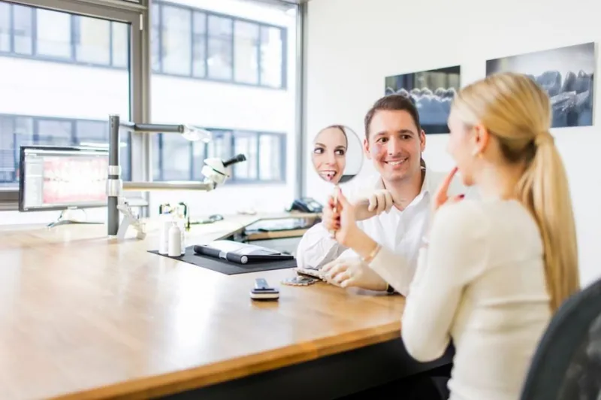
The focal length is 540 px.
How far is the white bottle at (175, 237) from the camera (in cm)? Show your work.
Endpoints: (175, 222), (175, 257)
Actual span ≈ 13.5 cm
Span in pixels = 257 − 222 = 35 px
Depth = focal length × actual span ÷ span in pixels = 540 × 13.5 ÷ 35 = 208.3 cm
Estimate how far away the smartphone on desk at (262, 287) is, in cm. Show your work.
Endpoints: (249, 292), (279, 292)
Actual span ≈ 7.7 cm
Span in pixels = 279 − 249 = 30 px
Depth = focal length × actual span ÷ span in pixels = 540 × 7.7 ÷ 30 = 138.6 cm
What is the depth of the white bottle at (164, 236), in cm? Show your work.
Endpoints: (167, 213), (162, 254)
Actual span ≈ 16.6 cm
Span in pixels = √((167 − 162)² + (254 − 213)²) = 41 px
Depth = focal length × actual span ÷ span in pixels = 540 × 16.6 ÷ 41 = 218.6 cm
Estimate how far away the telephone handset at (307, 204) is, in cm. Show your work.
Endpoints: (291, 203), (323, 206)
Actual span ≈ 24.5 cm
Span in pixels = √((323 − 291)² + (206 − 203)²) = 32 px
Depth = focal length × actual span ÷ span in pixels = 540 × 24.5 ÷ 32 = 413.4 cm
